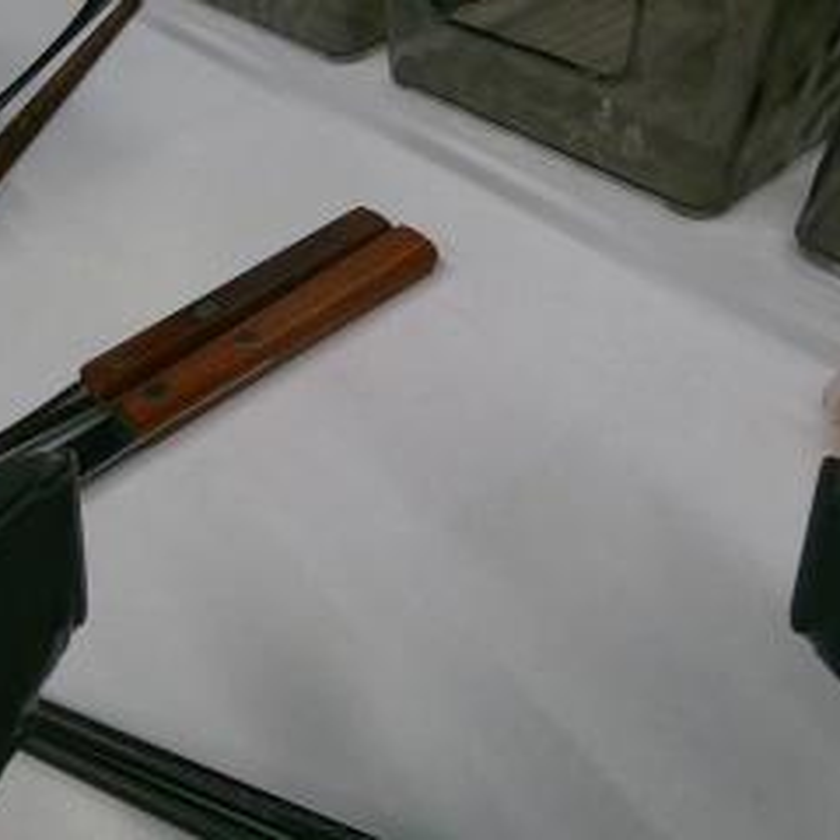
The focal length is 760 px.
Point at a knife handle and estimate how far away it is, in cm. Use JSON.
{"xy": [131, 362], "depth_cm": 19.6}
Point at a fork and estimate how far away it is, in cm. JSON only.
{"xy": [187, 362], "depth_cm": 19.4}
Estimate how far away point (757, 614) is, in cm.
14.4
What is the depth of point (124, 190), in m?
0.273
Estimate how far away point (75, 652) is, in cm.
15.5
